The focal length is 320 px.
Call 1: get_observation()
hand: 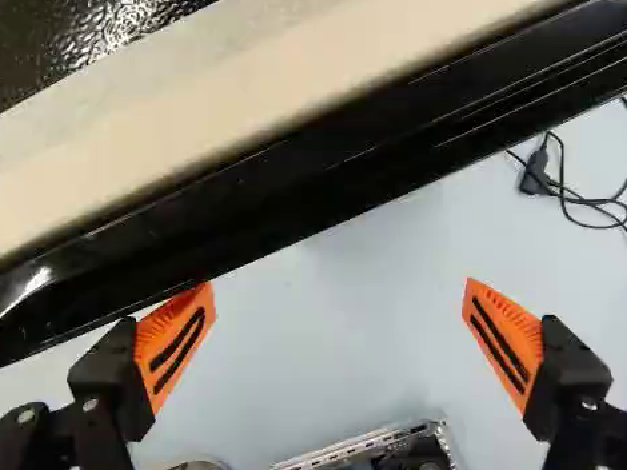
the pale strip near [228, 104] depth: 117 mm
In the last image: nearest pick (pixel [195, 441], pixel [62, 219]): pixel [62, 219]
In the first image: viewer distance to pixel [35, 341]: 148 mm
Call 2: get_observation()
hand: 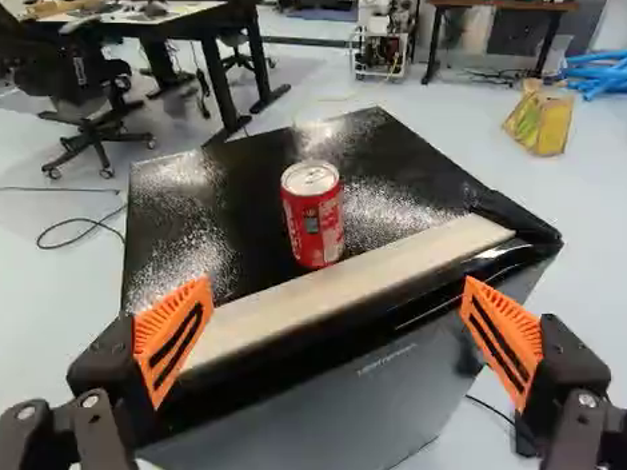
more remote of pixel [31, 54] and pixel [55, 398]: pixel [31, 54]
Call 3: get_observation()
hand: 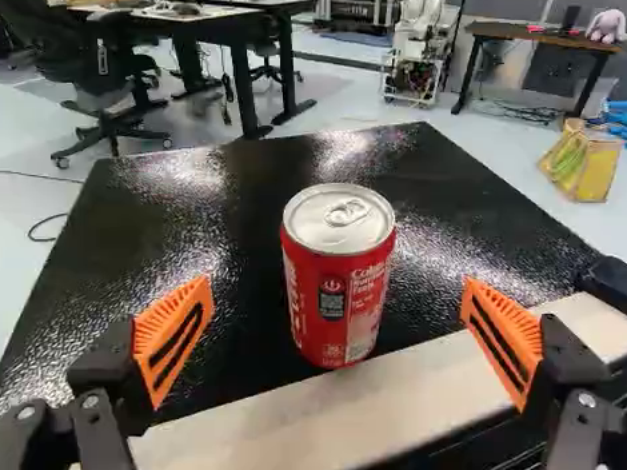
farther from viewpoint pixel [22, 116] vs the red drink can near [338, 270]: pixel [22, 116]
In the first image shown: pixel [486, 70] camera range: 109 mm
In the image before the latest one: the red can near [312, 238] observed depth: 315 mm
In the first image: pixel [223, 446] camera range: 975 mm
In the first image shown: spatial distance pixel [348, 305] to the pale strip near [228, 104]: 847 mm
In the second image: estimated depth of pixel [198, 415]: 284 mm
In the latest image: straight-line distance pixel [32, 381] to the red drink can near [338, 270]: 210 mm
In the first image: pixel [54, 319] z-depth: 146 mm
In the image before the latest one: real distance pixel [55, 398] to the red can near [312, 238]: 1201 mm
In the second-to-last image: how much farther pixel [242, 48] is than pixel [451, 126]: 1364 mm
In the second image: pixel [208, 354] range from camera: 302 mm
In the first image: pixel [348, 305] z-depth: 916 mm
